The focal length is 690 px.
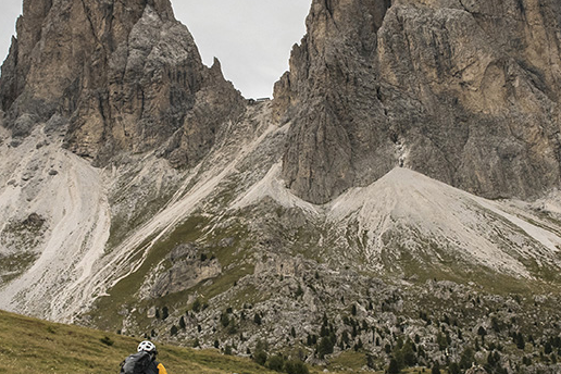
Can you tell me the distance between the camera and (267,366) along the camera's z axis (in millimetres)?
57454

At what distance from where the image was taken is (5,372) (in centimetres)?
2853

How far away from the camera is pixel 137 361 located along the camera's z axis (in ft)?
50.8

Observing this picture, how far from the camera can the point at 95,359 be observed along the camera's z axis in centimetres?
4010

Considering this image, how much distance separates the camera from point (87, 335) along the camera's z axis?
5014cm

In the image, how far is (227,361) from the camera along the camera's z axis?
52.7 metres

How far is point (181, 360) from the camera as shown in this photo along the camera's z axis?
47.8 m

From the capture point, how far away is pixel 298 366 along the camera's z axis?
2275 inches

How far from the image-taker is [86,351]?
43.0 metres
